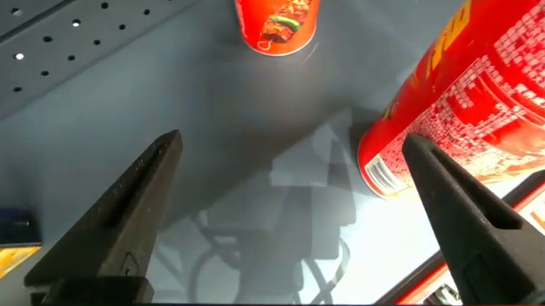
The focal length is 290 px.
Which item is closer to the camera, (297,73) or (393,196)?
(393,196)

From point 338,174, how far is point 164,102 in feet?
0.482

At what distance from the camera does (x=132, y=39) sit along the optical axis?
0.783ft

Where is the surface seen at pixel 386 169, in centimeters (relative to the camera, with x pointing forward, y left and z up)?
(16.6, -6.7, -0.9)

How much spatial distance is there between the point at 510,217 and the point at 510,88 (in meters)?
0.037

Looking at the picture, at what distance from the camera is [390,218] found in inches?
7.73

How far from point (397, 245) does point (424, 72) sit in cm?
12.2

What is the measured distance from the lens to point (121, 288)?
0.063 m

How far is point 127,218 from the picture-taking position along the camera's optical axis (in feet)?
0.261

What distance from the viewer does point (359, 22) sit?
0.239 m

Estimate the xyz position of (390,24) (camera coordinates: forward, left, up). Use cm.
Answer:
(23.9, -9.8, 10.7)

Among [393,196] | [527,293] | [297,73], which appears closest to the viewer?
[527,293]

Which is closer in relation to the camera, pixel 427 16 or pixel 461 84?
pixel 461 84

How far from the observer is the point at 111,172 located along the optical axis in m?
0.213

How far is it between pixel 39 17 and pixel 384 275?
0.288 m

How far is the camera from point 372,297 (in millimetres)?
184

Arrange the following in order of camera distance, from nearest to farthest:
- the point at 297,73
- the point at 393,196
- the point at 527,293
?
1. the point at 527,293
2. the point at 393,196
3. the point at 297,73

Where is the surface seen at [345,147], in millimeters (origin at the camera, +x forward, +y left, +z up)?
(211, -54, 4)

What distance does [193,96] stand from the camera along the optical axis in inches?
8.92

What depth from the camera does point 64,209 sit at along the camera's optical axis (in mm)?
206

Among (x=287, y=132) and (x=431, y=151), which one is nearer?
(x=431, y=151)

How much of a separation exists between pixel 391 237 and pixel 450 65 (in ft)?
0.423
